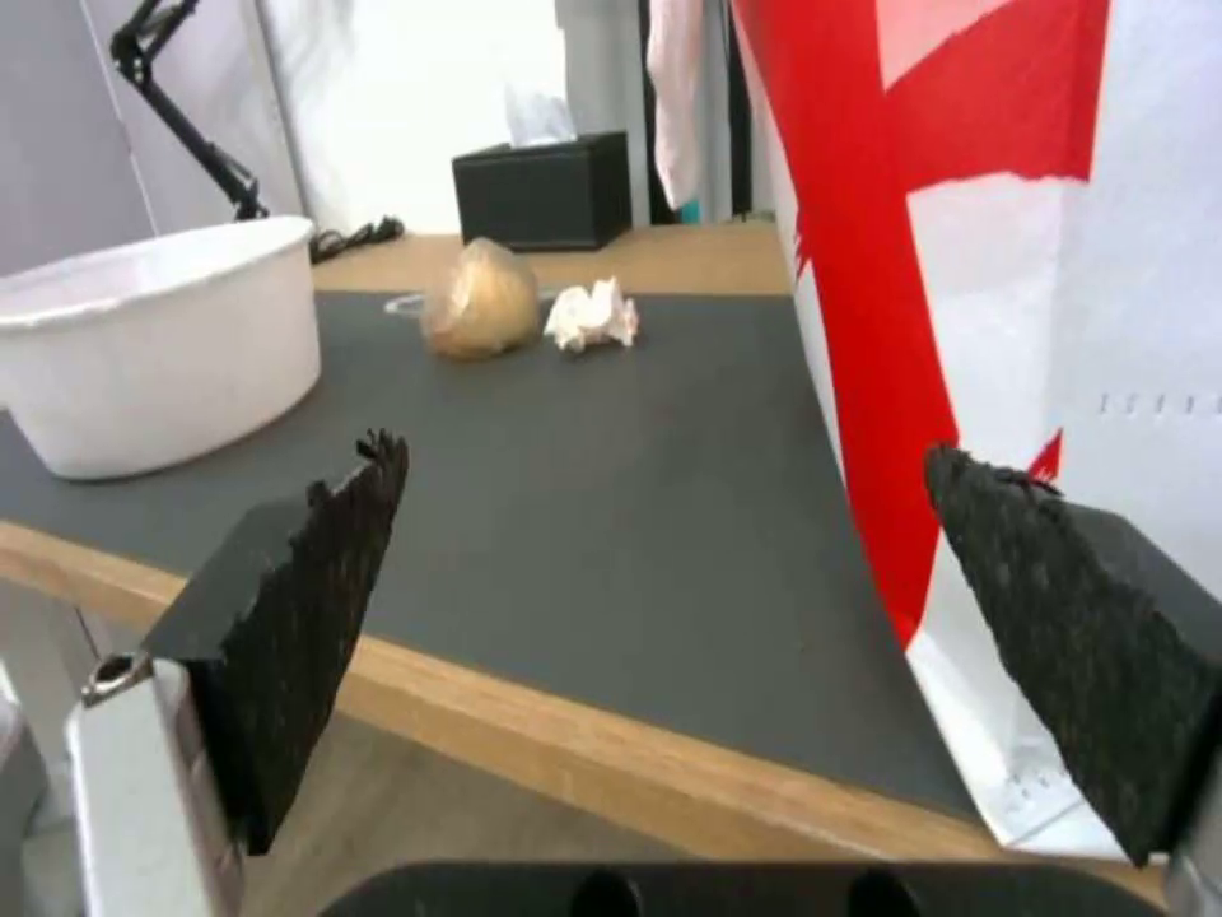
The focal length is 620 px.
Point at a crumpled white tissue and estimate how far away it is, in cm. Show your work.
Pixel: (591, 315)
Edge pixels: (546, 321), (637, 309)
Span in pixels = √((637 − 546)² + (321 − 309)²) = 92 px
Physical span ≈ 7.1 cm
Distance from the camera = focal length × physical span ÷ span in pixels = 620 × 7.1 ÷ 92 = 47.8 cm
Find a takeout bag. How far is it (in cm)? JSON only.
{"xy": [1020, 254], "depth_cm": 13.5}
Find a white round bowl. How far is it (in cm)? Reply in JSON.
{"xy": [153, 345], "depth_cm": 37.7}
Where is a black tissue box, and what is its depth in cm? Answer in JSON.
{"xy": [542, 192], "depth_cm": 76.9}
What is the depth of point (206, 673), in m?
0.068
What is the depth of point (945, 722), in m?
0.184
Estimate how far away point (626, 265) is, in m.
0.680
